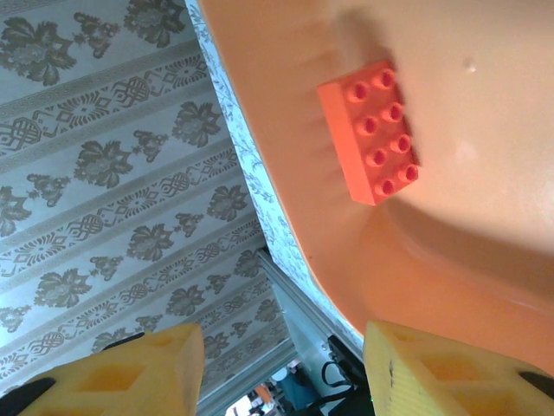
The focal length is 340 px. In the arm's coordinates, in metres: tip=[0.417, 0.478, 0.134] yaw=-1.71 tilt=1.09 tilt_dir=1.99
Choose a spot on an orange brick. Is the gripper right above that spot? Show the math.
Orange brick: at (371, 131)
Spot straight below the gripper: (527, 175)
Error right in the image ≈ -0.060 m
Error up in the image ≈ -0.010 m (measured in the arm's xy plane; from this camera angle, the point appears above the landing spot)
Image right, in the arm's axes = (cos(yaw), sin(yaw)) = (cos(-1.71), sin(-1.71)) = (-0.139, -0.990)
Image up, in the arm's axes = (-sin(yaw), cos(yaw)) = (0.990, -0.139)
Move = error right × image right + error up × image up = -0.060 × (-0.139, -0.990) + (-0.010) × (0.990, -0.139) = (-0.002, 0.061) m
Goal = tip + move = (0.417, 0.478) + (-0.002, 0.061) = (0.415, 0.539) m
Distance to move = √((-0.002)² + 0.061²) = 0.061 m
Lined up (within 0.02 m)? 0.061 ≥ 0.02, so no
